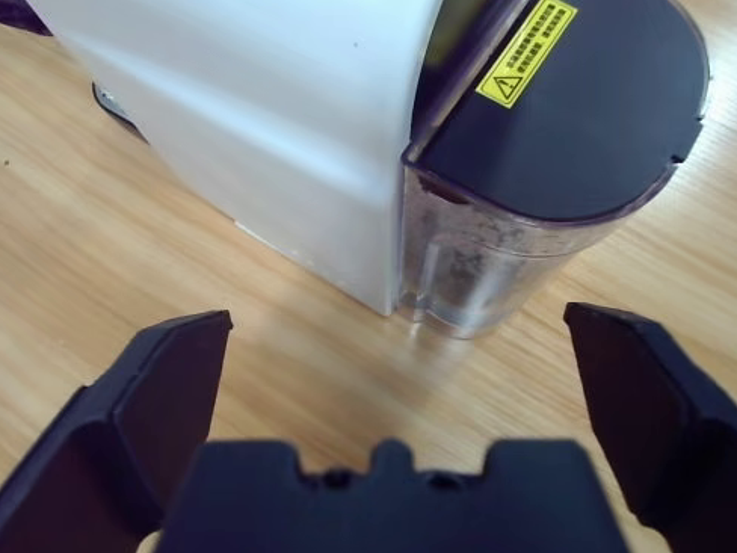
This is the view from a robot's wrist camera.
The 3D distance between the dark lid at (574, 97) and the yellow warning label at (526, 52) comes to 2 cm.
